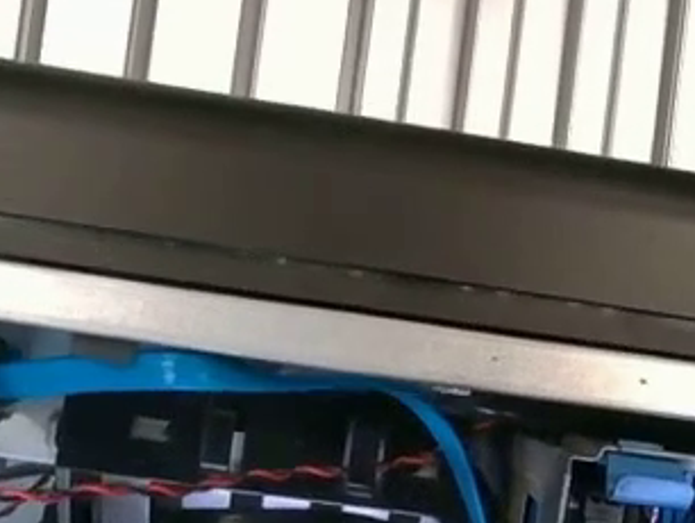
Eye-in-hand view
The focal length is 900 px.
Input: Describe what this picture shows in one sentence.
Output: A close view of what looks like the inside of an electronic device, with cables and dark parts below a metal edge and a dark panel, and a row of grey bars against a bright background at the top.
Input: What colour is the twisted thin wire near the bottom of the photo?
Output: Red and black
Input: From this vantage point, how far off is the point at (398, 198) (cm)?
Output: 16.6
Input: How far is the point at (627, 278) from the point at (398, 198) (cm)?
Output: 4.5
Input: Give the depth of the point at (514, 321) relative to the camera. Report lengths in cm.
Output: 16.4
